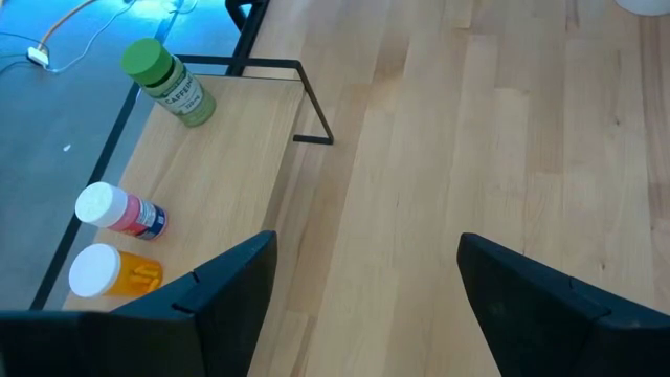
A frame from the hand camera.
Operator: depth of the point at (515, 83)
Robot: 0.510 metres
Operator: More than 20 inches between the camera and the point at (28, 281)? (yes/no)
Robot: Yes
